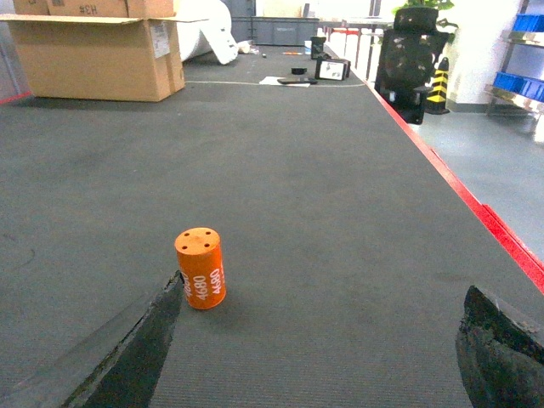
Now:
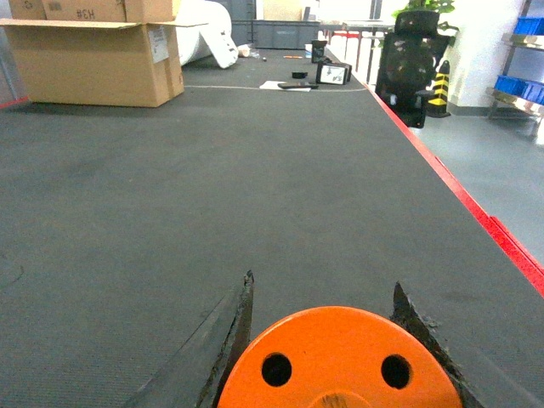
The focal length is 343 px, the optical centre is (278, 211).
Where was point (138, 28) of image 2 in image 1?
[139, 23]
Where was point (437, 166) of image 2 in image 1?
[433, 157]
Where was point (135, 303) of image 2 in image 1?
[142, 282]
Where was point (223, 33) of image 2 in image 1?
[223, 29]
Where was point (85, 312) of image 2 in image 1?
[95, 290]
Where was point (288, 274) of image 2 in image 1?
[287, 256]
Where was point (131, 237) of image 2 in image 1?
[136, 223]
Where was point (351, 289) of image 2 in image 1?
[347, 270]
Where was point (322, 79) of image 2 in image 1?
[321, 75]
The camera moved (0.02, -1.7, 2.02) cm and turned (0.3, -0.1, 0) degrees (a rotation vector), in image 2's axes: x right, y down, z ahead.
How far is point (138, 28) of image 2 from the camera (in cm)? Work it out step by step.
Same point in image 1: (139, 23)
Lens distortion: small
Without the rotation = (139, 23) rotated by (-0.3, 0.1, 0) degrees = (140, 25)
Shift in y = 25 − 28 = -3 px, too small to triangulate
Depth ≈ 101.8 cm
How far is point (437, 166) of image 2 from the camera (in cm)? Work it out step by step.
Same point in image 1: (433, 157)
Lens distortion: small
Without the rotation = (433, 157) rotated by (-0.3, 0.1, 0) degrees = (434, 159)
Shift in y = 159 − 166 = -7 px, too small to triangulate
Depth ≈ 76.2 cm
